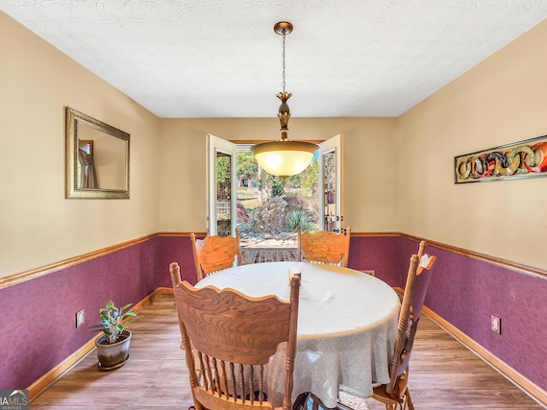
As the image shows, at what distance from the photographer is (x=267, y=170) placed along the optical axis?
1.82 m

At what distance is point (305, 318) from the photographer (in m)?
1.26

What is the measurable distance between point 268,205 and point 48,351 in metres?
5.86

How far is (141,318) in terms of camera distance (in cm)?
305

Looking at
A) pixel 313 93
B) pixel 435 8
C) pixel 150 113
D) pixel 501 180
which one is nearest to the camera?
pixel 435 8

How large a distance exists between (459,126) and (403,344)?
224cm

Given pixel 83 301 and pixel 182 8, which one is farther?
pixel 83 301

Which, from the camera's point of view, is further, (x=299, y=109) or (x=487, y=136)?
(x=299, y=109)

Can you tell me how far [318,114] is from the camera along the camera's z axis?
11.9 ft

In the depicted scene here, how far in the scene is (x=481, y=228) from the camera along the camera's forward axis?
230cm

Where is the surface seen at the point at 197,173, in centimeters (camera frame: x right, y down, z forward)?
(-107, -44, 382)

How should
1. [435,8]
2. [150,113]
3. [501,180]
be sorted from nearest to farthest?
1. [435,8]
2. [501,180]
3. [150,113]

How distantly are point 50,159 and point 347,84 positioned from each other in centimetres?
262

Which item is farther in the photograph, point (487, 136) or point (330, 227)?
point (330, 227)

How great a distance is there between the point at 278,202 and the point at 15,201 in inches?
240

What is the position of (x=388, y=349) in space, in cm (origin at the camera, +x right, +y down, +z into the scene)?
(55, 69, 128)

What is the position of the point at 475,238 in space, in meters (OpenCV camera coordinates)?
(1.77, 0.30, 2.37)

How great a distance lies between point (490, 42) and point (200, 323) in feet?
8.74

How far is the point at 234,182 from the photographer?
3.75 meters

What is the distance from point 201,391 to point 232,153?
9.94 feet

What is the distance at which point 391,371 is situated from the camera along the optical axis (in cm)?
124

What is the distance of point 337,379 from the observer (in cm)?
113

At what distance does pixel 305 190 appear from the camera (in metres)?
7.65
